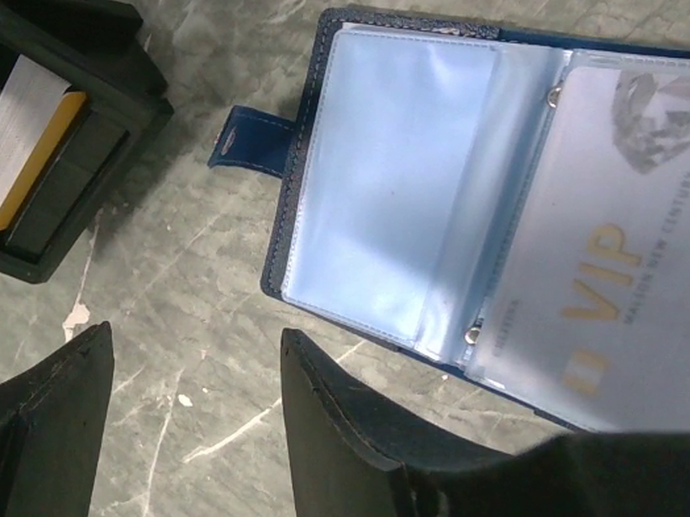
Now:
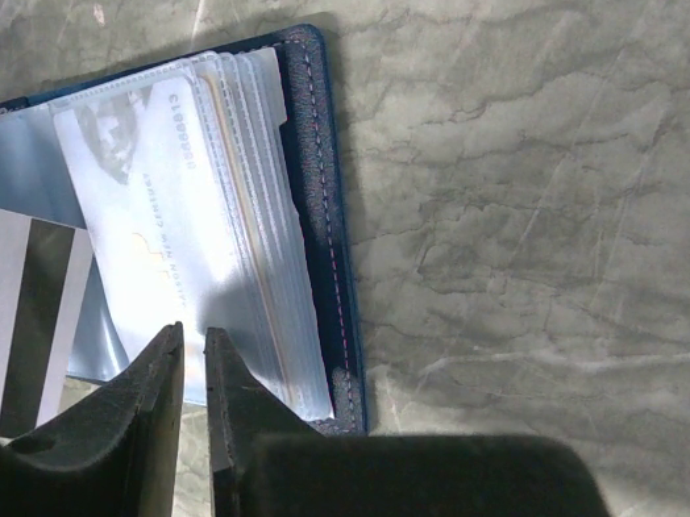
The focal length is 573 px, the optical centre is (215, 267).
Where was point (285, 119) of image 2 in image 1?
out of view
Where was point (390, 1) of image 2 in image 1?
out of view
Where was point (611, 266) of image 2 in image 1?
out of view
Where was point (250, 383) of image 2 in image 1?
on the gripper
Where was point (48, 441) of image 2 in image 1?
on the gripper
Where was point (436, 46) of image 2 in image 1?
out of view
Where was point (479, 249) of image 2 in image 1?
out of view
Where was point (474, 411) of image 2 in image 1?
out of view
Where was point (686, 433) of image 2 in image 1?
out of view
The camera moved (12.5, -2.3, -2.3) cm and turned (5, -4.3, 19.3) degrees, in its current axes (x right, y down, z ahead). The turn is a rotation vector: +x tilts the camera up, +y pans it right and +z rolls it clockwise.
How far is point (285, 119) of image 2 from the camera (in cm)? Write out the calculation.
Same point in image 1: out of view, so can't triangulate
Depth by eye ≈ 12.9 cm
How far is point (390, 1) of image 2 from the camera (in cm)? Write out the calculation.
Same point in image 1: out of view, so can't triangulate
Depth by eye ≈ 11.5 cm
